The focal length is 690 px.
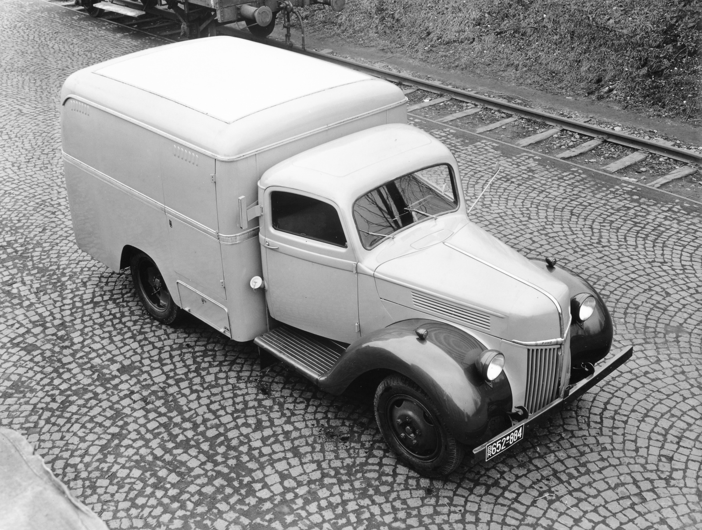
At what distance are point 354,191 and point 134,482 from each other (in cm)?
262

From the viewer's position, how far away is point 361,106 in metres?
5.88

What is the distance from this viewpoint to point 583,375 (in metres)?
5.24

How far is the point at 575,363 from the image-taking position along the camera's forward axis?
5.33m

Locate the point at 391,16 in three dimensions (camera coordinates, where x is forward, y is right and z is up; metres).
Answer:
(15.47, 0.90, 5.56)

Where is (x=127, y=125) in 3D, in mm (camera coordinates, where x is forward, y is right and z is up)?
(5871, -1895, 1181)

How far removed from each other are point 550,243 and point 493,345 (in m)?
3.44

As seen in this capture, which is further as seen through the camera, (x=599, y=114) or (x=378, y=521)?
(x=599, y=114)

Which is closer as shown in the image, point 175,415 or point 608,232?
point 175,415

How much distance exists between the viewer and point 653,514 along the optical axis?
4.63m

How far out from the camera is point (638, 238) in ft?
26.0

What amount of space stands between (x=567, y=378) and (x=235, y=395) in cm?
267

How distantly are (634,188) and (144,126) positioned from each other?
6.30 m

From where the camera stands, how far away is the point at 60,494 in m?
4.68

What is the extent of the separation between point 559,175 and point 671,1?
5133 mm

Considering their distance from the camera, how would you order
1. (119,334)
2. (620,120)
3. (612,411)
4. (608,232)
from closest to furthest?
(612,411) → (119,334) → (608,232) → (620,120)

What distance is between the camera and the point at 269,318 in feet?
19.2

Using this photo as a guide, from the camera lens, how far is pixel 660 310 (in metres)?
6.71

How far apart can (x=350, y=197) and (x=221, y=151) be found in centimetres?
104

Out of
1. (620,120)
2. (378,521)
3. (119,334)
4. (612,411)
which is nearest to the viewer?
(378,521)

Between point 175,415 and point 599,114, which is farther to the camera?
point 599,114

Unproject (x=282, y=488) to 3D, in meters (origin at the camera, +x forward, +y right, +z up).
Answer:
(4.87, -0.48, -1.58)

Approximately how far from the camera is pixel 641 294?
6957 millimetres
